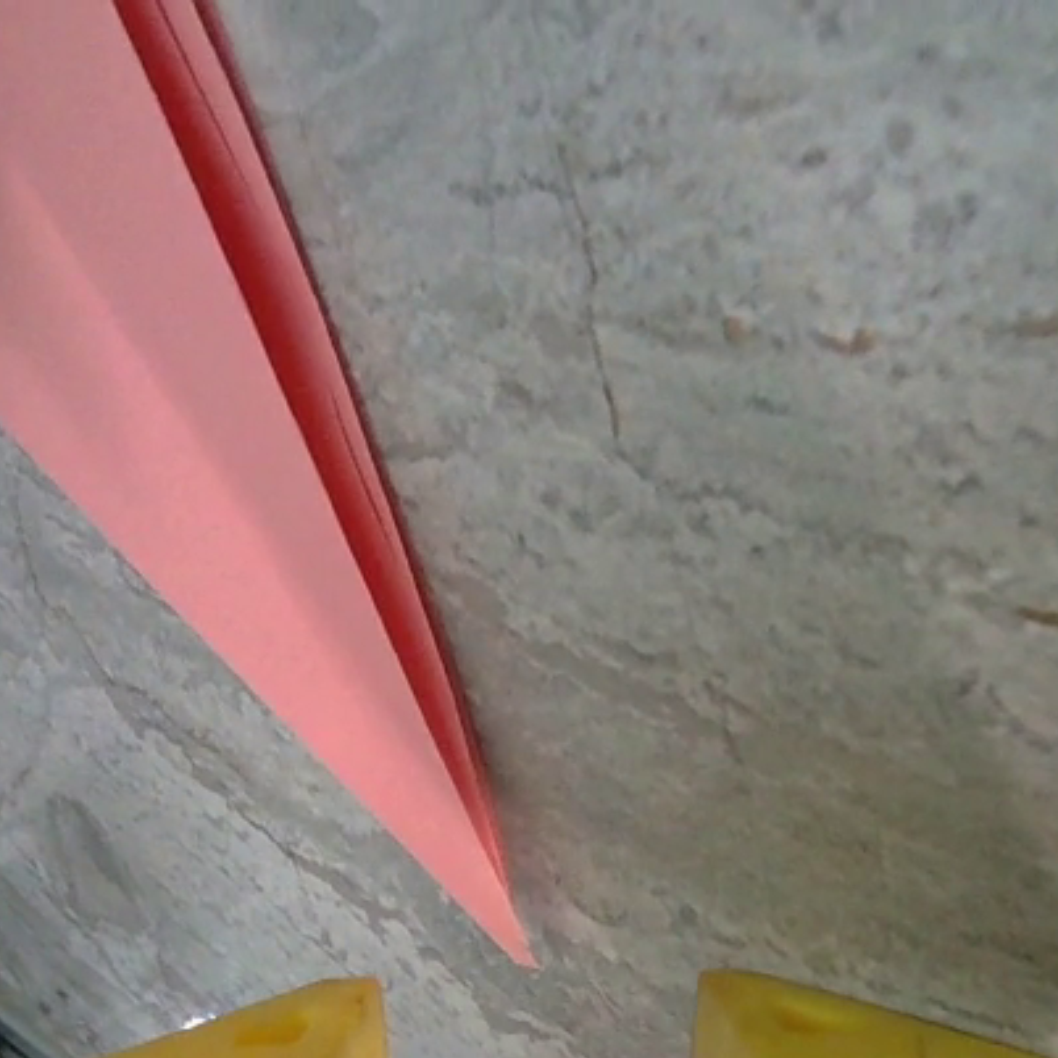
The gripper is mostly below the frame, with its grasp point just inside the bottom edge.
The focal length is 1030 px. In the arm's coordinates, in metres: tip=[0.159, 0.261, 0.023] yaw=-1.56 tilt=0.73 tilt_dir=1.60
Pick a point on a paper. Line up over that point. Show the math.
Paper: at (46, 182)
Where the gripper would land: (611, 961)
Offset right in the image ≈ -0.075 m
Offset up in the image ≈ 0.070 m
Image right, in the arm's axes = (cos(yaw), sin(yaw)) = (cos(-1.56), sin(-1.56)) = (0.011, -1.000)
Image up, in the arm's axes = (-sin(yaw), cos(yaw)) = (1.000, 0.011)
Move = offset right × image right + offset up × image up = -0.075 × (0.011, -1.000) + 0.070 × (1.000, 0.011) = (0.069, 0.076) m
Goal = tip + move = (0.159, 0.261) + (0.069, 0.076) = (0.228, 0.337) m
Length of the move = √(0.069² + 0.076²) = 0.103 m
Lined up before the move (within 0.02 m)? 0.103 ≥ 0.02, so no
